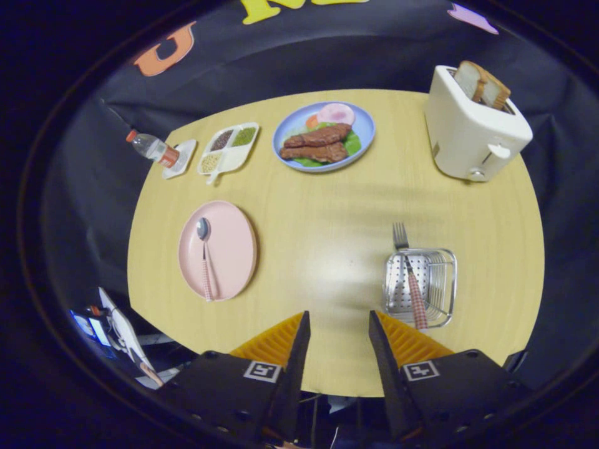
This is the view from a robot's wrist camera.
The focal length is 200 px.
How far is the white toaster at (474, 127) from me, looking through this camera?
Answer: Depth: 14.3 centimetres.
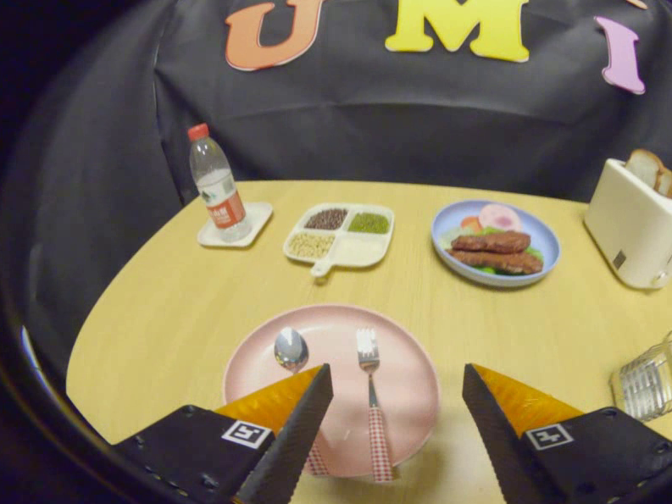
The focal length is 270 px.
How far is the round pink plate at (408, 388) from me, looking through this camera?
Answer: Depth: 22.6 centimetres.
